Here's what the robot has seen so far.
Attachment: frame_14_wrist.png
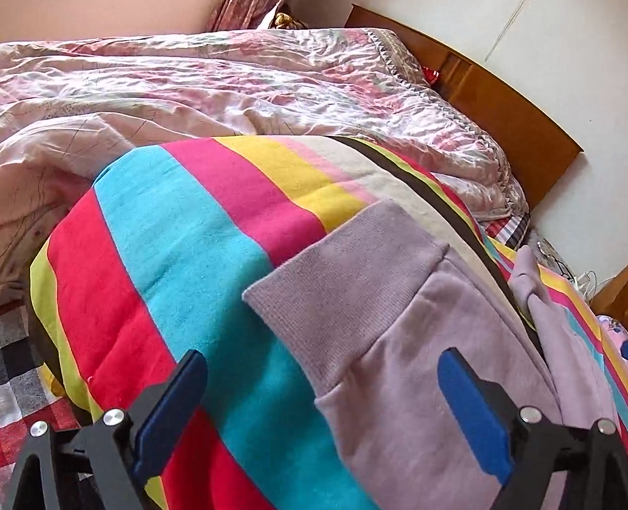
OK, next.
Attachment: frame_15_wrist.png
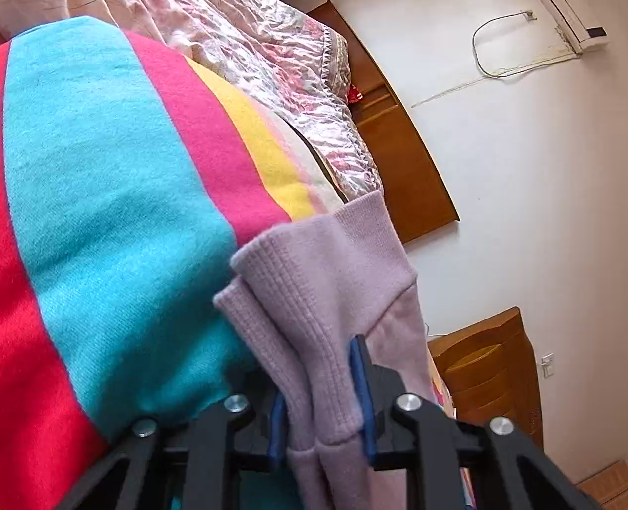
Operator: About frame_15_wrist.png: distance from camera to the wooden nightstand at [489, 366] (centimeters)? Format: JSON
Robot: {"estimate_cm": 145.0}
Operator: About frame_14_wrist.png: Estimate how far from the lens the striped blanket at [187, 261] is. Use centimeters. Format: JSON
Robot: {"estimate_cm": 14.6}
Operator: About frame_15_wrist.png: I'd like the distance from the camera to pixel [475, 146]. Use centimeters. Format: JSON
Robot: {"estimate_cm": 140.2}
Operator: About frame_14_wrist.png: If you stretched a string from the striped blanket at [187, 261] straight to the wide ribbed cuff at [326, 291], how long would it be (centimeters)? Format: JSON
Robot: {"estimate_cm": 7.3}
